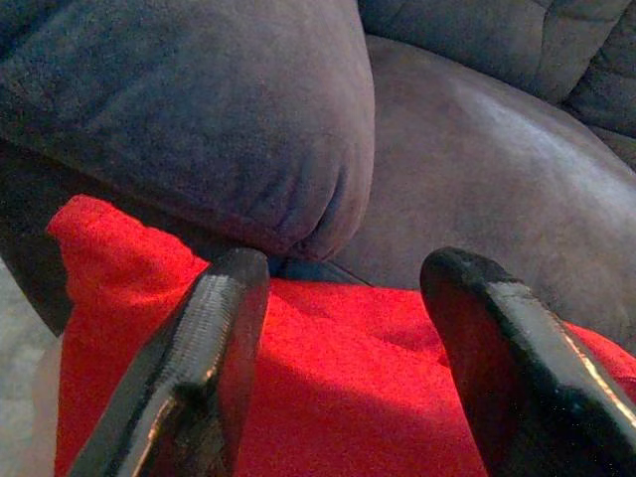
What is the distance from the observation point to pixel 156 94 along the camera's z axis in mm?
166

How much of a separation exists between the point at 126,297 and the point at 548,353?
0.435ft

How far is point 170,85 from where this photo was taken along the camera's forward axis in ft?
0.545

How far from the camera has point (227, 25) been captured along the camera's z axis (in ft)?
0.569

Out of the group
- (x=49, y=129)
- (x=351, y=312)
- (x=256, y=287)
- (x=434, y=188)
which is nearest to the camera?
(x=256, y=287)

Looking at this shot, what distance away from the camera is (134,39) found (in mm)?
158

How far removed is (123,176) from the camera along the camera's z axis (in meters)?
0.183

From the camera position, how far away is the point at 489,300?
73 millimetres

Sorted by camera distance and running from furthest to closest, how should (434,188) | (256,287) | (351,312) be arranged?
(434,188) > (351,312) > (256,287)

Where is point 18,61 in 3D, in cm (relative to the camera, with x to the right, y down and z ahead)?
(-11.9, -6.9, 15.4)

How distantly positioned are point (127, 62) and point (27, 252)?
8.16 inches

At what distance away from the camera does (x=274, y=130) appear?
0.615ft

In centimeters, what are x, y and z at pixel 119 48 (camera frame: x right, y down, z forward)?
(-8.1, -7.6, 15.8)

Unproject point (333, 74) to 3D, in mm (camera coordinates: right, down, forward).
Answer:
(6, -90, 218)

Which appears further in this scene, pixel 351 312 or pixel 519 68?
pixel 519 68

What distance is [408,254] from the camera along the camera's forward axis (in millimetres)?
320

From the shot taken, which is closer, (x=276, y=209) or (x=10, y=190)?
(x=276, y=209)

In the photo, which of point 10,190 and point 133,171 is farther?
point 10,190

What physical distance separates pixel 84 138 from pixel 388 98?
1.095ft

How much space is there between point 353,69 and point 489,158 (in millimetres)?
220

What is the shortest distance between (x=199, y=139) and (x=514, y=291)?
0.483 ft

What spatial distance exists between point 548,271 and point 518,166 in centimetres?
12.2

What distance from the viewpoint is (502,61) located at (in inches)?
25.90
